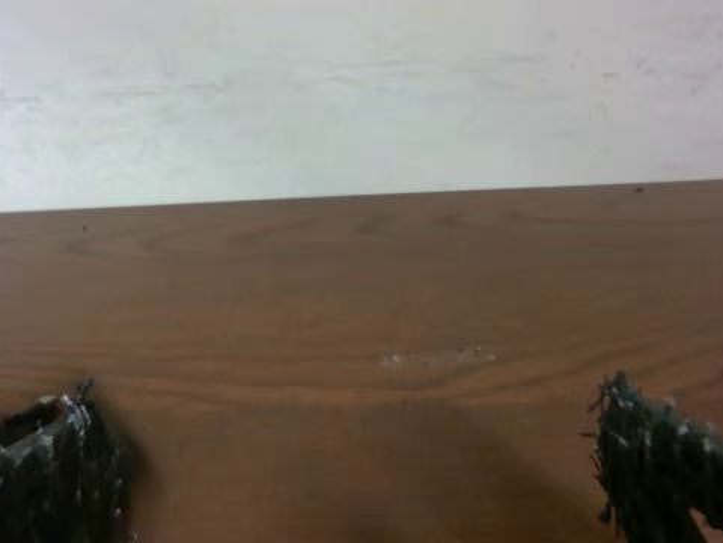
the surface at (41,397) depth: 33.7cm.
the surface at (689,91) distance from lens: 54.9cm.
measured depth of the surface at (698,168): 59.2cm.
camera proximity the surface at (244,417) vs the surface at (83,493): The surface at (83,493).
camera depth of the surface at (12,213): 61.7cm.
